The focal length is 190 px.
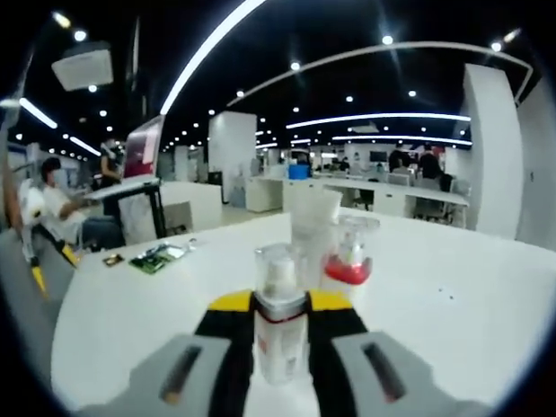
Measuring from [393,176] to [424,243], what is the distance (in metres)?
2.782

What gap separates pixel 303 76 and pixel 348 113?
2.103 metres

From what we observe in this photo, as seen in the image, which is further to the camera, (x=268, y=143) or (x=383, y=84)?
(x=268, y=143)

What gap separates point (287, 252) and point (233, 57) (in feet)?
10.892

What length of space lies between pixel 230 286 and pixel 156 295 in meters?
0.141

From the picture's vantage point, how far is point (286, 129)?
536.0 centimetres

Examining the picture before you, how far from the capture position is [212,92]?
11.260 feet

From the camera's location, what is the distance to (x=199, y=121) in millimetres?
4931

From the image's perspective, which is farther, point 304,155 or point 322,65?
point 304,155

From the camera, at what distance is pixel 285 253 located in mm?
99

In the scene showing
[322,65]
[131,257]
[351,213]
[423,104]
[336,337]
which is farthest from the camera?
[423,104]

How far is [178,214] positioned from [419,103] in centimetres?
503.1

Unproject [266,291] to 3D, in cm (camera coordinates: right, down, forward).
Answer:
(-0.6, 4.5, 9.4)

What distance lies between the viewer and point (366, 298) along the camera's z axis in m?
0.261

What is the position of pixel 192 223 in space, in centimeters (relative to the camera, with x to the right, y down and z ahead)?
(-93.7, 16.3, 191.6)

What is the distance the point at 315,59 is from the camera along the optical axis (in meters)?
2.234

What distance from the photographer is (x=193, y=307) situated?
0.244 meters

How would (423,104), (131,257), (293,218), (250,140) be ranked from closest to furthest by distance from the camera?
(293,218)
(131,257)
(423,104)
(250,140)

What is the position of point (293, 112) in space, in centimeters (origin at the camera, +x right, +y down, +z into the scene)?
(43.4, -276.5, 493.5)

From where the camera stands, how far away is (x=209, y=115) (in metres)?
4.633

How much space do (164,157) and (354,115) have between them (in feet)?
18.124

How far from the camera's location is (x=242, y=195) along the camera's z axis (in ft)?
13.996
